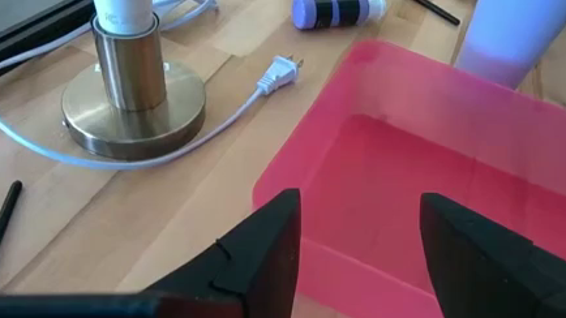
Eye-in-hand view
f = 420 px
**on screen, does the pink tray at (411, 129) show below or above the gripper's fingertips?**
above

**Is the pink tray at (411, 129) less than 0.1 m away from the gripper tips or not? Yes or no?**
no

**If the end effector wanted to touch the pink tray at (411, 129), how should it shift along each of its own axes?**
right 0.062 m, down 0.061 m, forward 0.236 m

